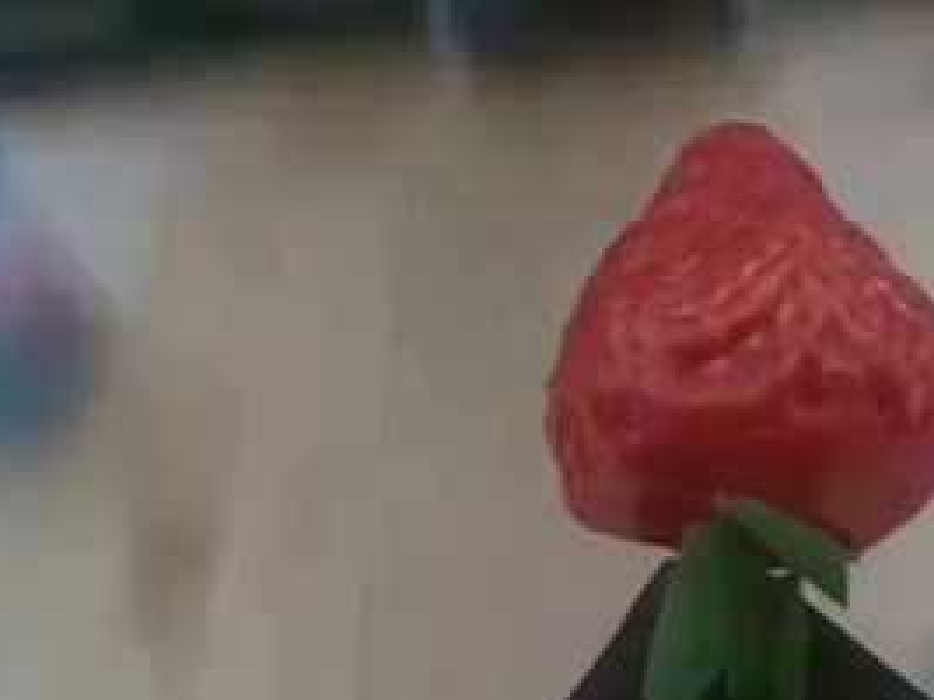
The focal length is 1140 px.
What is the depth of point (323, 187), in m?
0.393
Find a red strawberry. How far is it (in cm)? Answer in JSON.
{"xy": [757, 355], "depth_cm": 8.5}
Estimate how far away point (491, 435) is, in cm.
33.8
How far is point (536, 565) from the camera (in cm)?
31.7
